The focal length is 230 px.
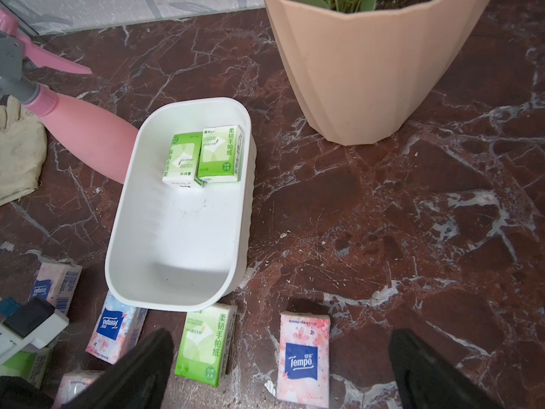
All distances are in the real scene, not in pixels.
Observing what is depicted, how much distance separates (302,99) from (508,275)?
284 mm

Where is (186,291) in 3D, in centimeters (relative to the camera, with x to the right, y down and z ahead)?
(-11.2, 10.5, 30.4)

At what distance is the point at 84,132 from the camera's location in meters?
0.29

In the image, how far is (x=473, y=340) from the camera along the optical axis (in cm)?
22.4

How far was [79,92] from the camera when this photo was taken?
0.49 metres

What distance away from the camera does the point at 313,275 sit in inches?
10.96

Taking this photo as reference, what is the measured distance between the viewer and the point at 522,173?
25.5 cm

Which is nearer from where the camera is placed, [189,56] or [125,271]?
[125,271]

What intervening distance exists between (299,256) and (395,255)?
0.11 m

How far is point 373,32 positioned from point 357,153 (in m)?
0.17

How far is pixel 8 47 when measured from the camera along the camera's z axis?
221 mm

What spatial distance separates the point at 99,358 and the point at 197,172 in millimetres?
264

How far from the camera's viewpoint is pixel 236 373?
10.54 inches

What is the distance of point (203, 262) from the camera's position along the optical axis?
313 mm

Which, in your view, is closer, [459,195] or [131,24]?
[459,195]

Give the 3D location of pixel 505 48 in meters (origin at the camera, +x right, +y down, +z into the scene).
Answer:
(0.316, -0.197, 0.300)

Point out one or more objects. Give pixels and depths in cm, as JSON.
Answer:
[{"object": "storage box", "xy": [173, 248], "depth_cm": 33.0}]

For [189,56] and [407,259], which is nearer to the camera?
[407,259]
